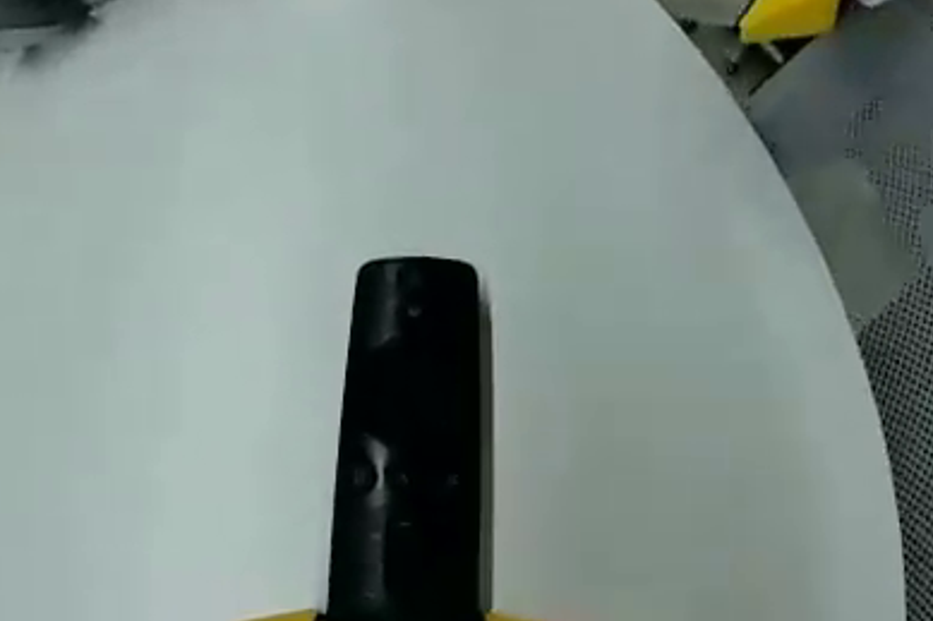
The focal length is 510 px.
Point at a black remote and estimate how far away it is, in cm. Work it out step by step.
Pixel: (411, 466)
Edge pixels: (332, 527), (488, 527)
Span in pixels = 488 - 332 = 156 px
Real span ~ 3.7 cm
Depth = focal length * real span / span in pixels = 510 * 3.7 / 156 = 12.1 cm
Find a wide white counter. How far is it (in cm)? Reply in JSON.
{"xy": [49, 370], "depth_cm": 15.7}
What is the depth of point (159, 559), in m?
0.131
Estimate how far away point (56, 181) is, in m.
0.198
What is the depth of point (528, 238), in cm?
17.3
